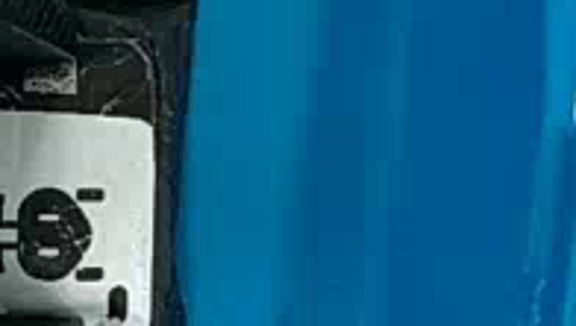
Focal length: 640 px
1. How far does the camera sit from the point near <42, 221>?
16.4cm
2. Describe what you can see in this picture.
A close-up shows a smooth, shiny blue surface filling most of the view, with a black edge and a white panel bearing black markings on the left.
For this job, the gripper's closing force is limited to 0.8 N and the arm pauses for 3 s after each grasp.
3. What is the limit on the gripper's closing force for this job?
0.8 N
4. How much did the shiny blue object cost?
I can't tell its price from the photo.
